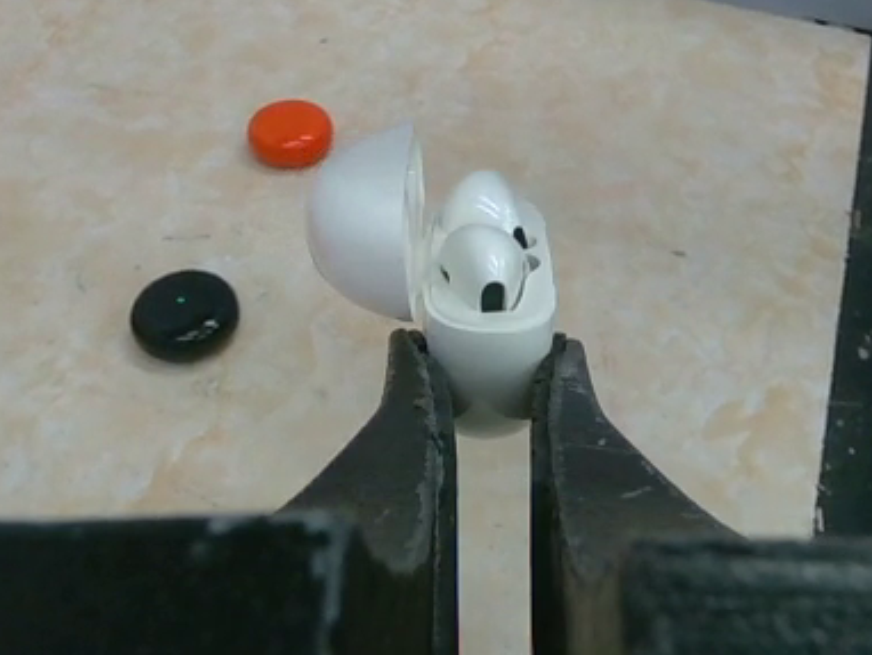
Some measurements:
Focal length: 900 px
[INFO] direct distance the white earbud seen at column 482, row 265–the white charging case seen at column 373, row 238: 0.7 in.
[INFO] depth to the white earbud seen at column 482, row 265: 5.3 in.
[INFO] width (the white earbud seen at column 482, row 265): 0.5 in.
